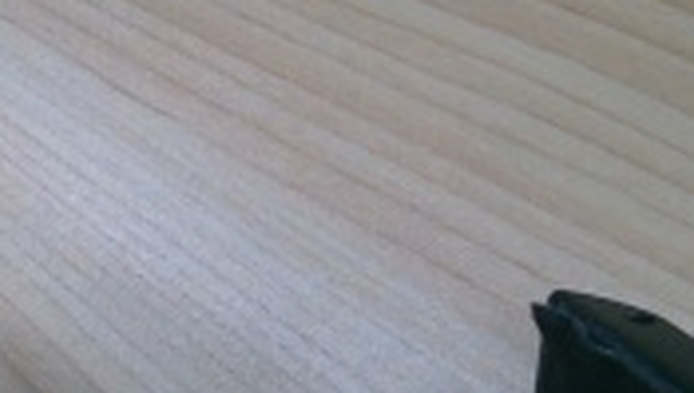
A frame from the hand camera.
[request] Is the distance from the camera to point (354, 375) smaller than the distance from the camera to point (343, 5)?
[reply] yes
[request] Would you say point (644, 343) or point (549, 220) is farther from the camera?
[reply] point (549, 220)
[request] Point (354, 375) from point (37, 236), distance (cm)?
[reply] about 4.8 cm
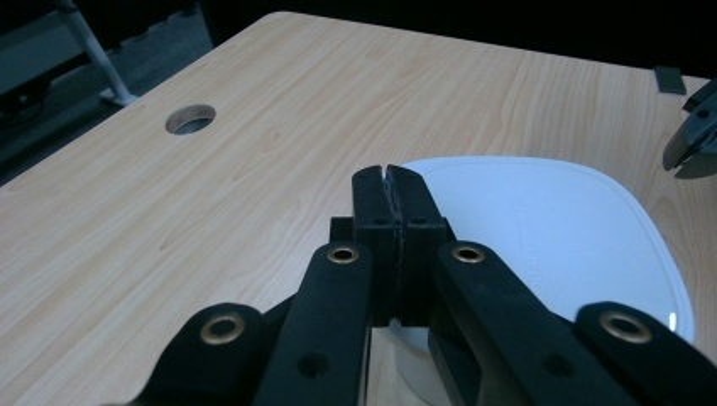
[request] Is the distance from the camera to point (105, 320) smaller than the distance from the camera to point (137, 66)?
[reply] yes
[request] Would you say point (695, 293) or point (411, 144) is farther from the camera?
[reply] point (411, 144)
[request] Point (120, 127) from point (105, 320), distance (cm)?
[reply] about 21.4 cm
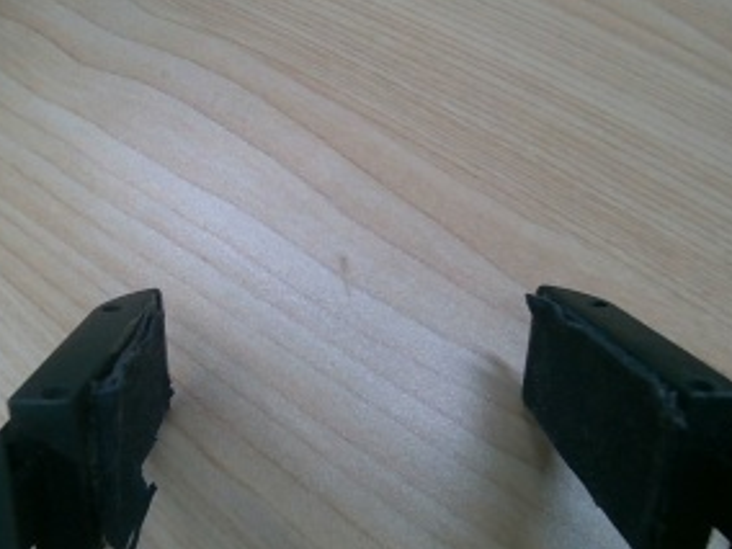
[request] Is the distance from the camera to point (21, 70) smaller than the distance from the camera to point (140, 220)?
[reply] no
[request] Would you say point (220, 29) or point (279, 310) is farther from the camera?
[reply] point (220, 29)
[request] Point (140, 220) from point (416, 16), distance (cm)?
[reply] about 10.2 cm
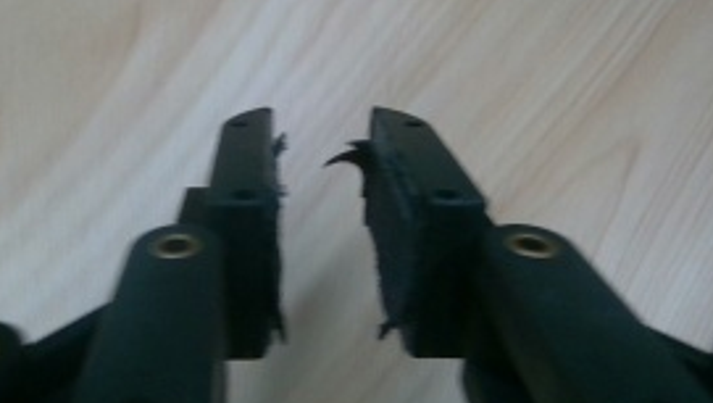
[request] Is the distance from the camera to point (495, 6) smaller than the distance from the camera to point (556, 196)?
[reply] no
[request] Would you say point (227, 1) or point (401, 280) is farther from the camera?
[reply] point (227, 1)
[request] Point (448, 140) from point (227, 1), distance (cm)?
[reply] about 7.8 cm
